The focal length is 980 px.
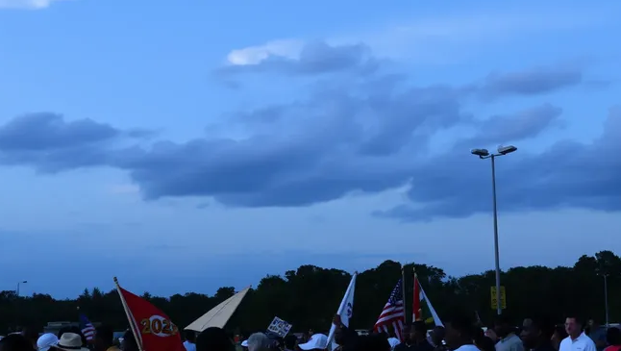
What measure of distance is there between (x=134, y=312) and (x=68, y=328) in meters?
2.15

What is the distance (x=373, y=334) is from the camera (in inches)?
233

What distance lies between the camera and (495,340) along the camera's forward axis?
14.2 meters

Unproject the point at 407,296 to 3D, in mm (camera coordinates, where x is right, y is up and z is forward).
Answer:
(7805, -9787, 78904)

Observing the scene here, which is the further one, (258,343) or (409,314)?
(409,314)

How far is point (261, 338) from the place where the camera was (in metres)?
7.69

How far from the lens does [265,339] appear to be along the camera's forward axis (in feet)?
25.3

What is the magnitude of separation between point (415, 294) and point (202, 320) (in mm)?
11471

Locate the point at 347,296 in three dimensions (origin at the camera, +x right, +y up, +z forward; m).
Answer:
(0.70, -2.30, 18.58)

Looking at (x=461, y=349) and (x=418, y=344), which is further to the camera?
(x=418, y=344)

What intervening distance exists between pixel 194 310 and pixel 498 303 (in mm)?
46766

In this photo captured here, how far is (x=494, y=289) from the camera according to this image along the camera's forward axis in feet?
121

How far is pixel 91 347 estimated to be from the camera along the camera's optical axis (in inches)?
625

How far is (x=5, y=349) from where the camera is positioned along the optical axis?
653 centimetres

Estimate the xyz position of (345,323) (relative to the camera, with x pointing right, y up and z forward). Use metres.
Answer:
(0.67, -2.81, 18.53)

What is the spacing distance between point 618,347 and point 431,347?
2562 mm

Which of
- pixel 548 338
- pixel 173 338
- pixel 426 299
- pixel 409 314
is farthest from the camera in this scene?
pixel 409 314

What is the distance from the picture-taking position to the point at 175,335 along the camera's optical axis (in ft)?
37.8

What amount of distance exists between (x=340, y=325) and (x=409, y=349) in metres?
3.05

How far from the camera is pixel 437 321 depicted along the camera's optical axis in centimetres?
2180

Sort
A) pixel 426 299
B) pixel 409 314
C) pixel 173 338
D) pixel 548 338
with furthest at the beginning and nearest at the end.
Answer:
pixel 409 314
pixel 426 299
pixel 173 338
pixel 548 338

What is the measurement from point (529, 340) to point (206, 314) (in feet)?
17.5
